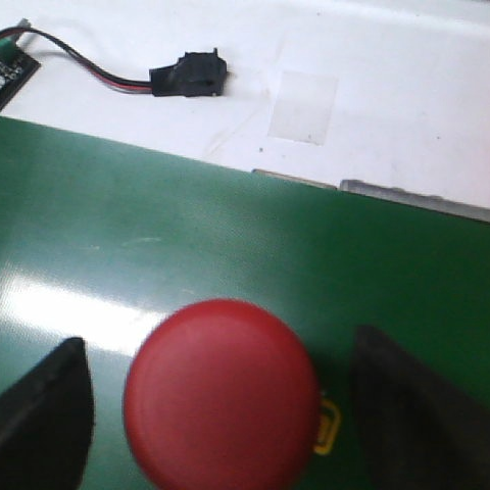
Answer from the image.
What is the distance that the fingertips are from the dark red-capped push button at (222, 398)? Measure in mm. 17
